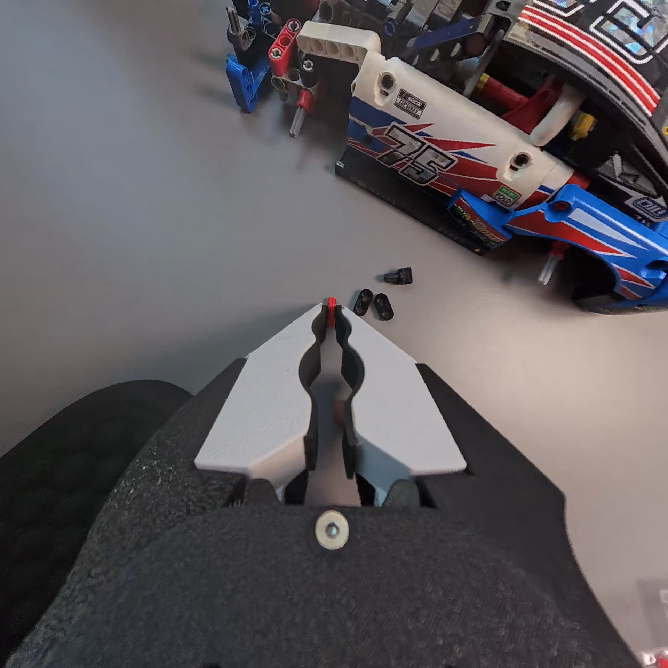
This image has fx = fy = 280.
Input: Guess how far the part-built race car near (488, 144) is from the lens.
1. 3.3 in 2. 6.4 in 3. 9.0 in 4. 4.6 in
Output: 4
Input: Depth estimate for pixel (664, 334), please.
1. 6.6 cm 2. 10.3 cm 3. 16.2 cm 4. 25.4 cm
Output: 3
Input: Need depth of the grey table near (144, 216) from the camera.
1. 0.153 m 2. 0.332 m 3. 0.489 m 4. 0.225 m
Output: 1
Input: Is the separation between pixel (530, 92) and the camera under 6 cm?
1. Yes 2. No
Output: 2
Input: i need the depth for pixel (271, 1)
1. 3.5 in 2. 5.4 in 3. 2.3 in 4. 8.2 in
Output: 2
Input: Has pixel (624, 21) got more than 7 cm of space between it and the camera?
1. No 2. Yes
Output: 2
